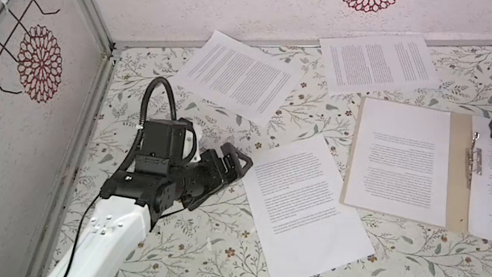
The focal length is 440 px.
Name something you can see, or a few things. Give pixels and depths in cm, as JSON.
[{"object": "white printed sheet", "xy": [351, 64], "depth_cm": 119.1}]
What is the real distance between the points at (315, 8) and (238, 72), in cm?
27.3
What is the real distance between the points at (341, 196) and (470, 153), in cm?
30.9
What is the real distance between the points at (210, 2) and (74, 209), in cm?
59.2
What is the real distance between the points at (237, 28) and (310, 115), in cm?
34.7
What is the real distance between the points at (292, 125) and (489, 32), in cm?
64.4
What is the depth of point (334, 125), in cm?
106.5
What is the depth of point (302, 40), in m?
1.275
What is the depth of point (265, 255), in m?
0.868
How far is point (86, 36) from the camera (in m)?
1.193
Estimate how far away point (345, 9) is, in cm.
121.0
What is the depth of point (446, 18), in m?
1.223
